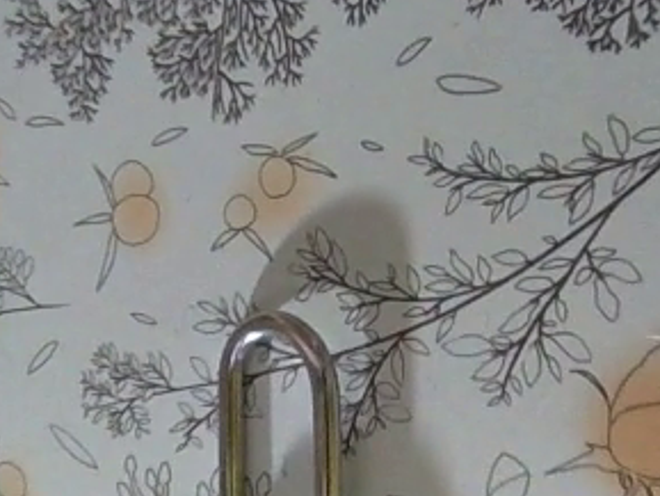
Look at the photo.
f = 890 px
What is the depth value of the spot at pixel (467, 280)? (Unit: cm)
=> 13.0 centimeters
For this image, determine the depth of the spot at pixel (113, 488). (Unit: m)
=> 0.164 meters
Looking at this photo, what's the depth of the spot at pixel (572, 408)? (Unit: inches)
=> 4.8 inches
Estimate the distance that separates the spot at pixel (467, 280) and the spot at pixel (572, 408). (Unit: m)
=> 0.023 meters
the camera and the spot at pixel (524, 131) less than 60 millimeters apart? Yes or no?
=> No
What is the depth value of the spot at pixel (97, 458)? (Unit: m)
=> 0.166 meters
